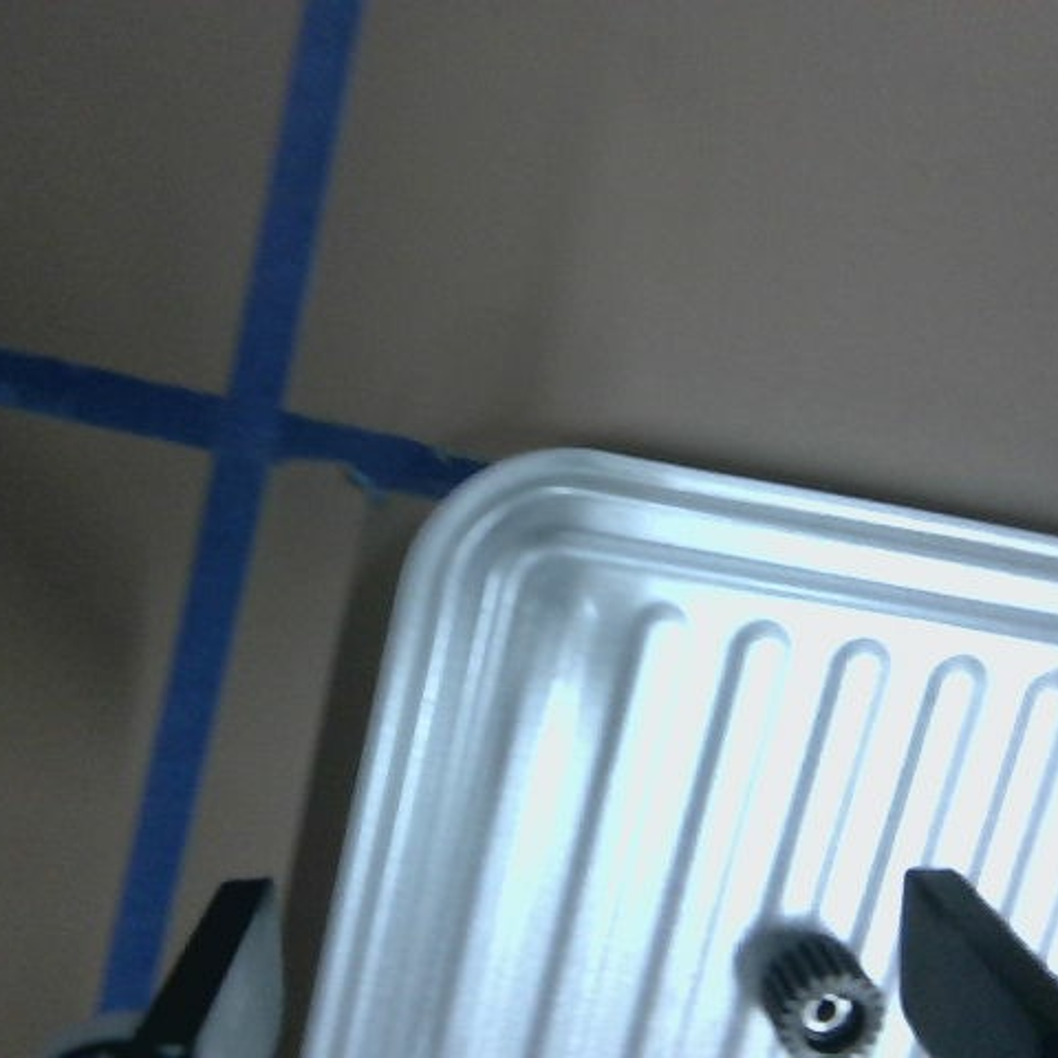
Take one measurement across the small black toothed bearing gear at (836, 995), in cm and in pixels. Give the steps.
Physical span ≈ 2.5 cm
Edges: (761, 995), (880, 995)
Span in the image = 880 − 761 = 119 px
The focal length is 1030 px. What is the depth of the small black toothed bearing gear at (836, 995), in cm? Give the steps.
Distance = focal length × physical span ÷ span in the image = 1030 × 2.5 ÷ 119 = 21.6 cm
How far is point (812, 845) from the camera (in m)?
0.20
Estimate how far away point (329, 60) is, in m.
0.17
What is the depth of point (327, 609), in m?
0.19
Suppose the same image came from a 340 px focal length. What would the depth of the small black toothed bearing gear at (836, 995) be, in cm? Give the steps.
Distance = focal length × physical span ÷ span in the image = 340 × 2.5 ÷ 119 = 7.1 cm
